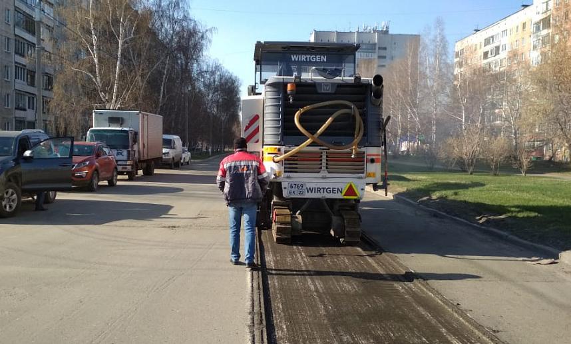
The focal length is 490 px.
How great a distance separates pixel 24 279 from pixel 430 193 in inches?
550

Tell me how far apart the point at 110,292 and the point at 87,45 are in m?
33.5

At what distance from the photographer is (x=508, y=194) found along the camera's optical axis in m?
16.1

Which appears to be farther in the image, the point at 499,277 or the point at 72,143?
the point at 72,143

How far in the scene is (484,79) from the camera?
48344 mm

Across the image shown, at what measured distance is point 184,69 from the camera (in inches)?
1838

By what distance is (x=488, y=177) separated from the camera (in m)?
25.8

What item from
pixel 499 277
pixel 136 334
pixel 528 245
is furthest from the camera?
pixel 528 245

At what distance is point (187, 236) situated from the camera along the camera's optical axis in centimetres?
957

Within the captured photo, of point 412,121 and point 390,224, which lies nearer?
point 390,224

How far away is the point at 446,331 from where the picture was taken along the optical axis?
4.86m

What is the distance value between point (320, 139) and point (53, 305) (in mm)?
4852

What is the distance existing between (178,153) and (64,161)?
79.6 feet

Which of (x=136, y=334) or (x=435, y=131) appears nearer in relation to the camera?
(x=136, y=334)

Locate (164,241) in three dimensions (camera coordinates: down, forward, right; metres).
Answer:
(1.27, 8.94, -2.21)

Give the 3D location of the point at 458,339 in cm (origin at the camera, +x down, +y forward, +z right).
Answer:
(158, 465, 164)

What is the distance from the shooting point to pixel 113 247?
8352 mm

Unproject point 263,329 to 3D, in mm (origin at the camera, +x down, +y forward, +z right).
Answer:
(1515, 4727, -215)

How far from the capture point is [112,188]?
18500 millimetres

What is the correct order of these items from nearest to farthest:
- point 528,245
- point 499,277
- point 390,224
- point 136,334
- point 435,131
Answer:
point 136,334, point 499,277, point 528,245, point 390,224, point 435,131

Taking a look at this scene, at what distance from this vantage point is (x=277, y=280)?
257 inches

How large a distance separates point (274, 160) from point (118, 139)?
1599 centimetres

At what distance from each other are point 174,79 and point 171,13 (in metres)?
6.37
